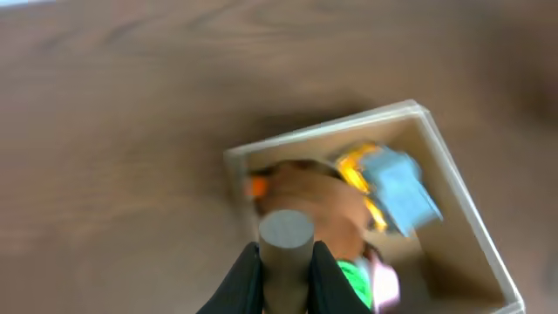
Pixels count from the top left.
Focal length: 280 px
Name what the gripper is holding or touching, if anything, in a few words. A grey, round-ended object
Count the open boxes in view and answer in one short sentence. There is one open box.
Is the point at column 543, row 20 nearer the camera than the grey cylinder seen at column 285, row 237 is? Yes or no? no
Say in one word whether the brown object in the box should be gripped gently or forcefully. Gently
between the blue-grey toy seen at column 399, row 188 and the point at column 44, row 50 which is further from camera the point at column 44, row 50
